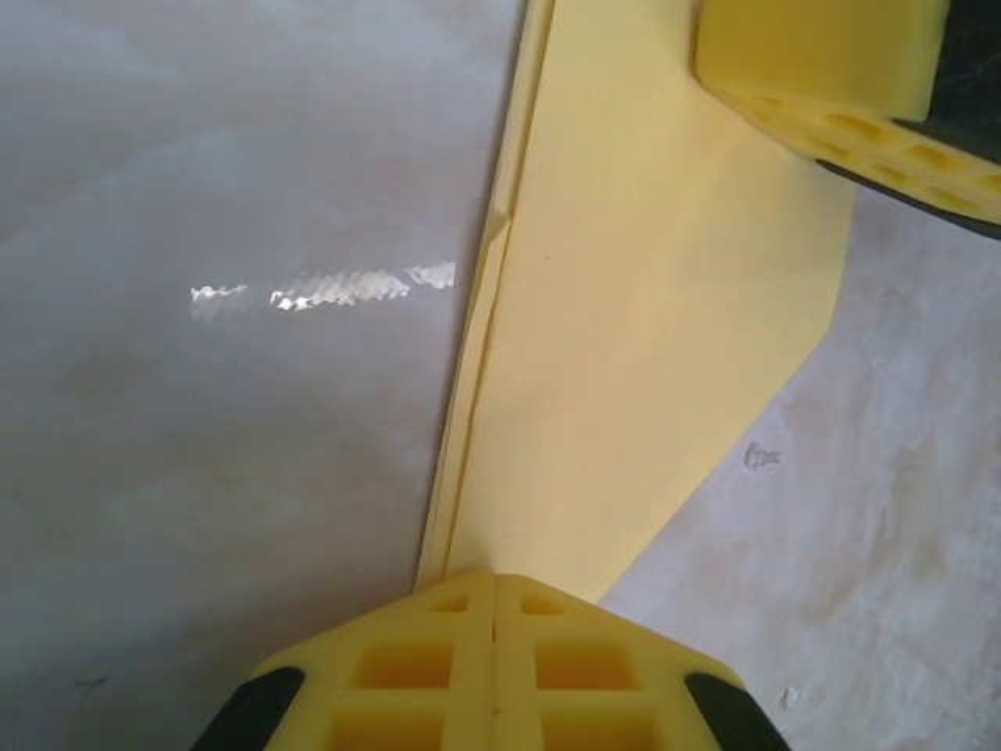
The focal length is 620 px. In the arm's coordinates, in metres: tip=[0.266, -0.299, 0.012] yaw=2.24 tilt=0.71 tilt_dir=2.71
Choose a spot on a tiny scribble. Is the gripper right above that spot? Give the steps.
Tiny scribble: pixel (756, 457)
Spot straight below the gripper: (484, 597)
Offset right in the picture ≈ 0.072 m
Offset up in the picture ≈ 0.011 m
Picture right, in the arm's axes = (cos(yaw), sin(yaw)) = (cos(2.24), sin(2.24)) = (-0.620, 0.784)
Picture up, in the arm's axes = (-sin(yaw), cos(yaw)) = (-0.784, -0.620)
Move = offset right * picture right + offset up * picture up = 0.072 * (-0.620, 0.784) + 0.011 * (-0.784, -0.620) = (-0.053, 0.050) m
New position = tip + move = (0.266, -0.299) + (-0.053, 0.050) = (0.213, -0.249) m
Length of the move = sqrt((-0.053)^2 + 0.050^2) = 0.073 m
Lined up (within 0.02 m)? 0.073 >= 0.02, so no
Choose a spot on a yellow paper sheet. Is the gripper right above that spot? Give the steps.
Yellow paper sheet: pixel (662, 258)
Spot straight below the gripper: (484, 597)
Offset right in the picture ≈ 0.037 m
Offset up in the picture ≈ 0.052 m
Picture right, in the arm's axes = (cos(yaw), sin(yaw)) = (cos(2.24), sin(2.24)) = (-0.620, 0.784)
Picture up, in the arm's axes = (-sin(yaw), cos(yaw)) = (-0.784, -0.620)
Move = offset right * picture right + offset up * picture up = 0.037 * (-0.620, 0.784) + 0.052 * (-0.784, -0.620) = (-0.064, -0.003) m
New position = tip + move = (0.266, -0.299) + (-0.064, -0.003) = (0.202, -0.302) m
Length of the move = sqrt((-0.064)^2 + (-0.003)^2) = 0.064 m
Lined up (within 0.02 m)? 0.064 >= 0.02, so no
